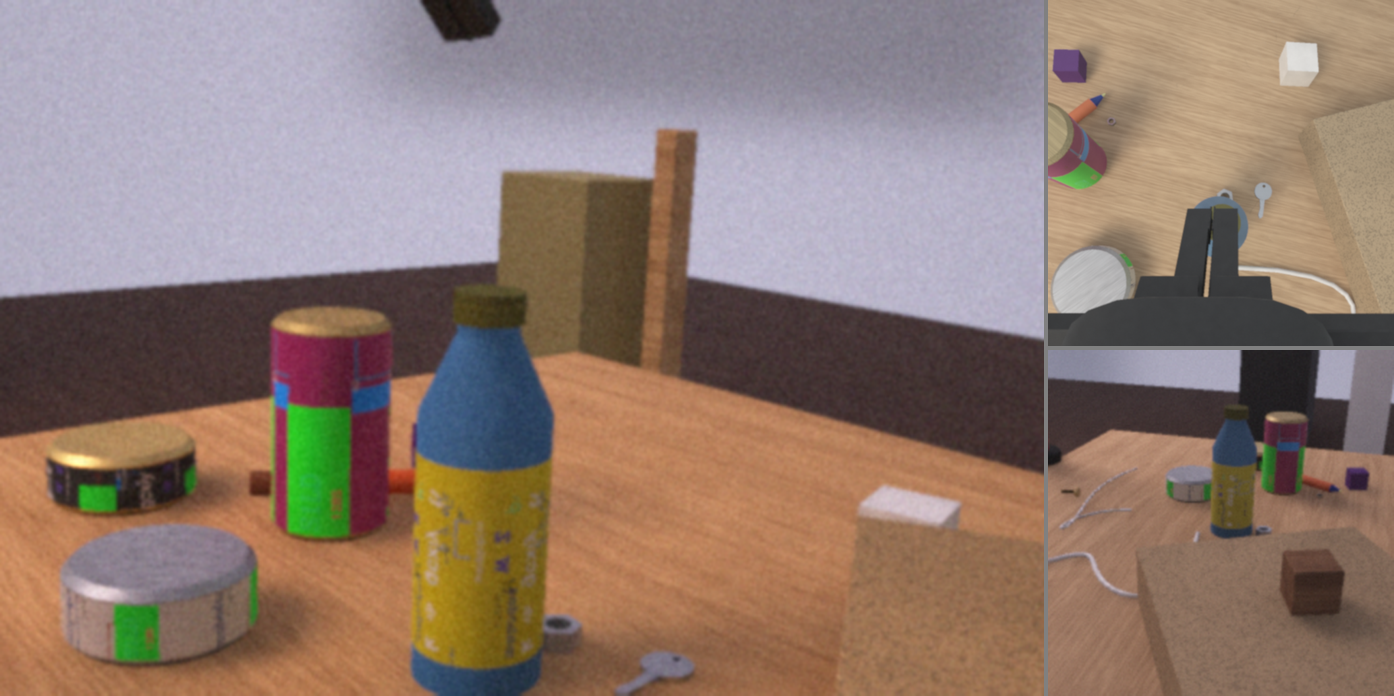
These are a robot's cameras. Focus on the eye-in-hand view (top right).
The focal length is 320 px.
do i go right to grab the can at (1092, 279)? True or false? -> False
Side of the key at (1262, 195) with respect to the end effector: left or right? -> Right
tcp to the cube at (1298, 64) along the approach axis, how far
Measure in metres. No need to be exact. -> 0.32 metres
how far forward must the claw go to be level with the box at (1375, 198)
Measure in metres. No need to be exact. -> 0.19 metres
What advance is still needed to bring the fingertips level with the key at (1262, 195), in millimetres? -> 226 millimetres
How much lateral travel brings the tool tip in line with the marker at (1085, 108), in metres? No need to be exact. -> 0.18 metres to the left
